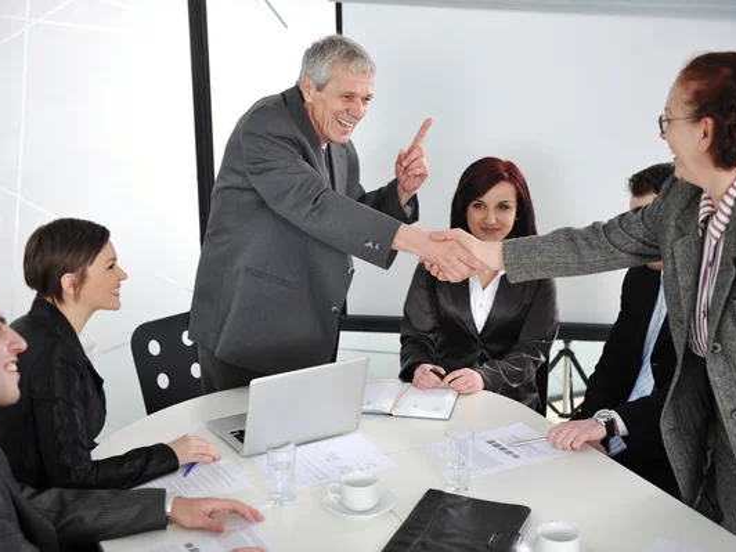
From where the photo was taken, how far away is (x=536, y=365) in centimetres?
263

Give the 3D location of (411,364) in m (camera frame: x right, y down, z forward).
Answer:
(0.14, 0.28, 2.57)

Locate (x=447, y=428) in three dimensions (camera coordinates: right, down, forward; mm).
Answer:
(199, 380, 2044)

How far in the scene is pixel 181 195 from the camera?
3.97m

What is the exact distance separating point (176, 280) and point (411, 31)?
1.64 metres

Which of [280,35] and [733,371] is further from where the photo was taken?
[280,35]

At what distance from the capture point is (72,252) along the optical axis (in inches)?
79.4

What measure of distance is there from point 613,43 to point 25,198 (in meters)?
2.56

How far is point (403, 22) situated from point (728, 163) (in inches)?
86.3

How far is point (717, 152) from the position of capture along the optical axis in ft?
5.20

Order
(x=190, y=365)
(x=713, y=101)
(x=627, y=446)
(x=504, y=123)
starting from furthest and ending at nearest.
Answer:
(x=504, y=123)
(x=190, y=365)
(x=627, y=446)
(x=713, y=101)

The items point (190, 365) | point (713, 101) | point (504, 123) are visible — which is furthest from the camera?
point (504, 123)

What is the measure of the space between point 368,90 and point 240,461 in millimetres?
1157

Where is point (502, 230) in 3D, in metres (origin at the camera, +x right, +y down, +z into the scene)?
(0.47, -0.16, 2.86)

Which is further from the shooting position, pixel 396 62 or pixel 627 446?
pixel 396 62

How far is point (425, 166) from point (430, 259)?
0.41 metres

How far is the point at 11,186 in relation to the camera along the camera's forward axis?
3478 millimetres

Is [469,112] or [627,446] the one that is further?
[469,112]

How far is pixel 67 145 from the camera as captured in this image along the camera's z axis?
11.8 feet

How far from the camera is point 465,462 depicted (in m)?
1.68

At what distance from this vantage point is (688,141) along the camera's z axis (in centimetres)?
162

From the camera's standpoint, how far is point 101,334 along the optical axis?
376 centimetres

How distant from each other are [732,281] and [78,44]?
297 centimetres
